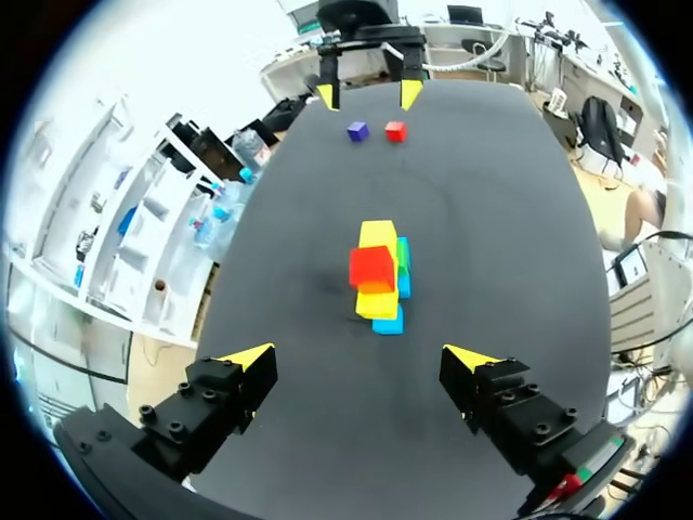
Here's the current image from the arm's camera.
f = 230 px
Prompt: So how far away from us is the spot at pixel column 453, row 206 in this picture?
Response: About 30.5 centimetres.

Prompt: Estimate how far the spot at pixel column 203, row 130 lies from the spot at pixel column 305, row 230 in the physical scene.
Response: About 178.3 centimetres.

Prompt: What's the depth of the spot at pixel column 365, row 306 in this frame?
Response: About 19.4 centimetres.

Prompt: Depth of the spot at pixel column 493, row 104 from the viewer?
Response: About 37.9 centimetres.

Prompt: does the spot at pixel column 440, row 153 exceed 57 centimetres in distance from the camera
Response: No.

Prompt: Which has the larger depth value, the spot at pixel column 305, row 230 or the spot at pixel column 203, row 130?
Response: The spot at pixel column 203, row 130.

